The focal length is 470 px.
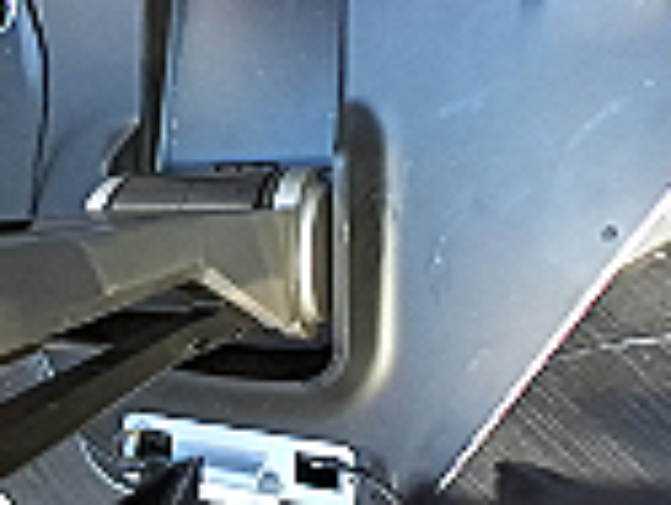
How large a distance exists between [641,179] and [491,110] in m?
0.110

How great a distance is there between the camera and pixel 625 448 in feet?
2.121

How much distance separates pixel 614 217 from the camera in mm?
351

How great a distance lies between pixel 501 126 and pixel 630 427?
1.604 feet

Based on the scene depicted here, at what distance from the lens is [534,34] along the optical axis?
36.0cm

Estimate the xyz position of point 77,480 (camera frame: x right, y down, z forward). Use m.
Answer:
(-0.508, 0.453, 0.865)

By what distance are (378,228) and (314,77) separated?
0.156 m

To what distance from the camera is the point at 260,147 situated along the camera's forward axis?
0.431m

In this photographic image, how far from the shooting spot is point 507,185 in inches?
14.39

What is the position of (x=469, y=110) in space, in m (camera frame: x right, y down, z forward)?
(0.100, -0.107, 0.370)

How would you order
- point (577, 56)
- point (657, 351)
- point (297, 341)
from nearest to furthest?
1. point (577, 56)
2. point (297, 341)
3. point (657, 351)

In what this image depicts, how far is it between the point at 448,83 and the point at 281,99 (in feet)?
0.484

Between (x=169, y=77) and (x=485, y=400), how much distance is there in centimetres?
41.1

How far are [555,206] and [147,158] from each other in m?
0.352

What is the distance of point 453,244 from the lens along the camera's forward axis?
14.67 inches

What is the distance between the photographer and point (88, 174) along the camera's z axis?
0.448m

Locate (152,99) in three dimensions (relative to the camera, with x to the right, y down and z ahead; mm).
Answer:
(-179, -150, 443)

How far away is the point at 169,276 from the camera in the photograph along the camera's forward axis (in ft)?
0.651

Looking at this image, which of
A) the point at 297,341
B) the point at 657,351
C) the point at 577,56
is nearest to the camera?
the point at 577,56

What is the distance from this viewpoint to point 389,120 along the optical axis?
14.96 inches

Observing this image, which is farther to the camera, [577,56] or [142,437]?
[142,437]

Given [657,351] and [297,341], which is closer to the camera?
[297,341]

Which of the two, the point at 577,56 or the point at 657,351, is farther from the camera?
the point at 657,351
